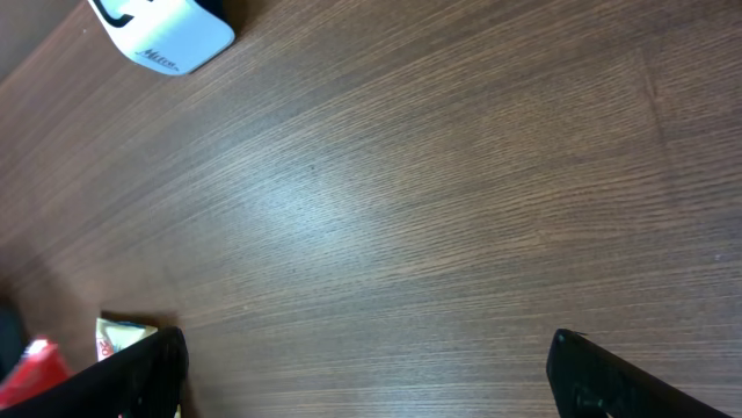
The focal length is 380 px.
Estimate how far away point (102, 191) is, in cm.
43.7
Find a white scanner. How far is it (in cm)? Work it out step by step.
Location: (171, 34)
Edges: (110, 37), (233, 37)
Size in pixels = 233 − 110 = 123 px
Physical size ≈ 9.7 cm
Distance from the camera = focal length × physical size / size in pixels = 380 × 9.7 / 123 = 30.0 cm
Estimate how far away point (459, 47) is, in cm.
25.2
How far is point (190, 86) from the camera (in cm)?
35.9
